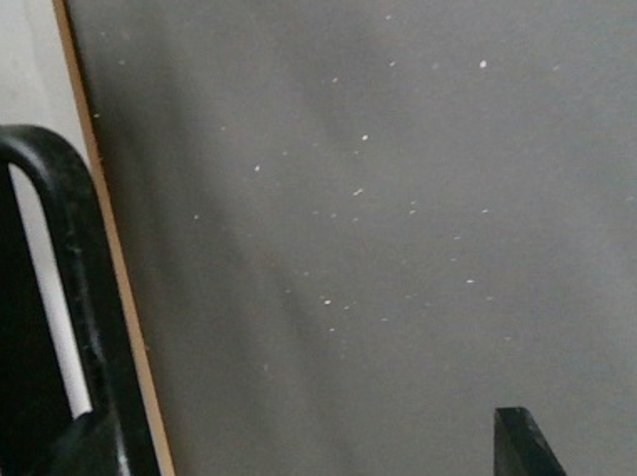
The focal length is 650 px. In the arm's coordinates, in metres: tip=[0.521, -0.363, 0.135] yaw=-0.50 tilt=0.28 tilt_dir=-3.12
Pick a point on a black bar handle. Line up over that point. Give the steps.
Black bar handle: at (62, 249)
Spot straight below the gripper: (402, 274)
Error right in the picture ≈ -0.057 m
Error up in the picture ≈ 0.053 m
Picture right, in the arm's axes = (cos(yaw), sin(yaw)) = (cos(-0.50), sin(-0.50)) = (0.878, -0.479)
Picture up, in the arm's axes = (-sin(yaw), cos(yaw)) = (0.479, 0.878)
Move = error right · picture right + error up · picture up = -0.057 · (0.878, -0.479) + 0.053 · (0.479, 0.878) = (-0.025, 0.074) m
New position = tip + move = (0.521, -0.363) + (-0.025, 0.074) = (0.496, -0.289) m
Length of the move = √((-0.025)² + 0.074²) = 0.078 m
Lined up before moving (within 0.02 m)? 0.078 ≥ 0.02, so no
